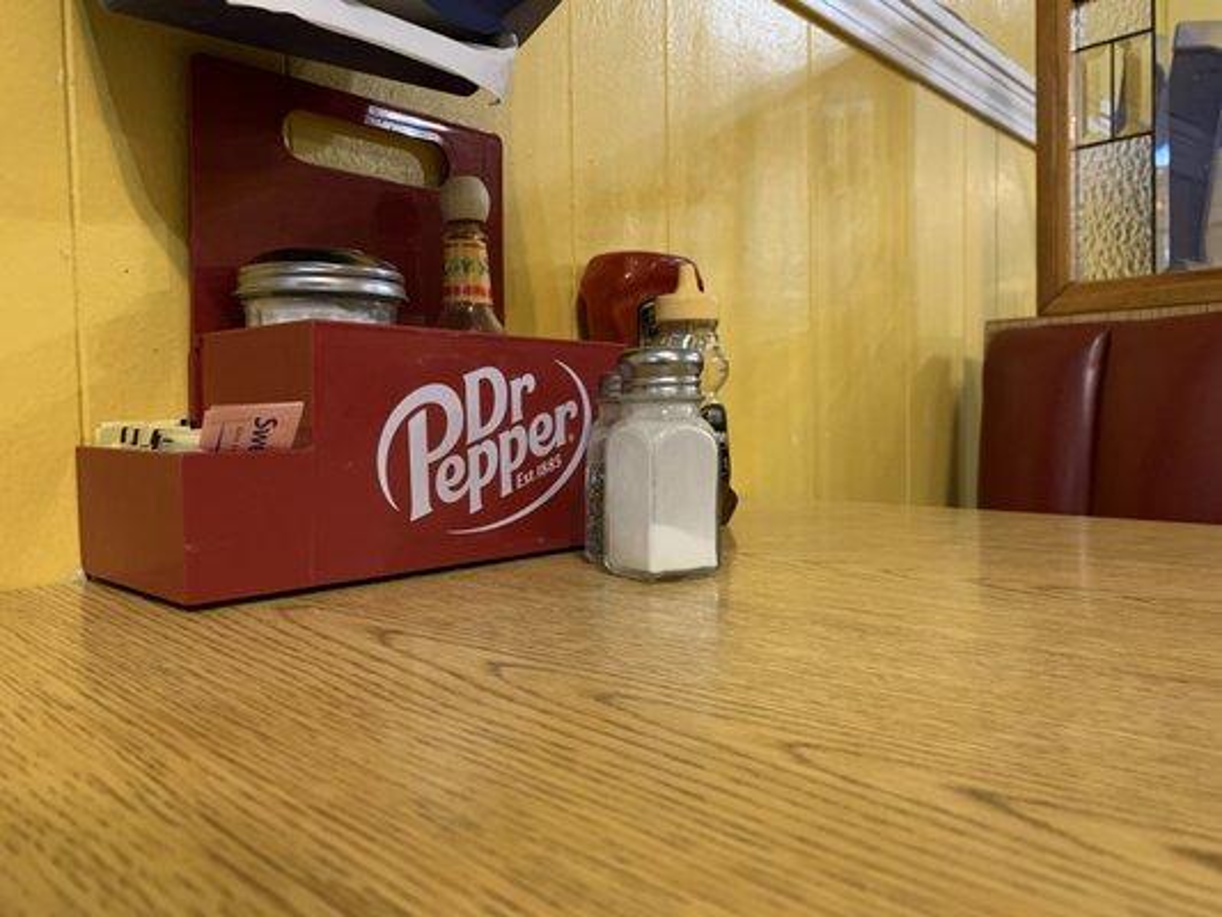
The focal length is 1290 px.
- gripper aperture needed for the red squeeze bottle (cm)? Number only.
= 7.8
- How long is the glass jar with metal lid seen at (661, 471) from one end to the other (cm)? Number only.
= 10.2
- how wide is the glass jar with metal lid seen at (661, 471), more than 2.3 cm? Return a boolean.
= True
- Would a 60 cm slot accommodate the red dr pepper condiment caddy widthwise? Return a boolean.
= True
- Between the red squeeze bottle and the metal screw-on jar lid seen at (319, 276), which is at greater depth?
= red squeeze bottle
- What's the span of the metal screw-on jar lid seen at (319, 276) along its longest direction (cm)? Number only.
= 7.5
